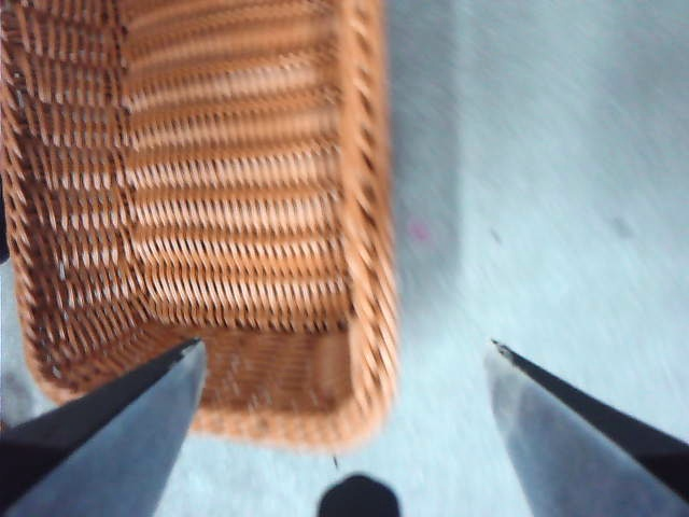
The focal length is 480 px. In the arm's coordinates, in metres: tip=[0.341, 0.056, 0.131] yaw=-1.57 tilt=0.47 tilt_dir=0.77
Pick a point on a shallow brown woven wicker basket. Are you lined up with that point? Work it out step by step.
Shallow brown woven wicker basket: at (195, 145)
Going straight down, the gripper lands at: (428, 300)
Error right in the picture ≈ -0.126 m
Error up in the picture ≈ 0.081 m
Picture right, in the arm's axes = (cos(yaw), sin(yaw)) = (cos(-1.57), sin(-1.57)) = (0.001, -1.000)
Picture up, in the arm's axes = (-sin(yaw), cos(yaw)) = (1.000, 0.001)
Move = error right · picture right + error up · picture up = -0.126 · (0.001, -1.000) + 0.081 · (1.000, 0.001) = (0.081, 0.126) m
Target = tip + move = (0.341, 0.056) + (0.081, 0.126) = (0.422, 0.182) m
Length of the move = √(0.081² + 0.126²) = 0.150 m
Lined up (within 0.02 m)? 0.150 ≥ 0.02, so no
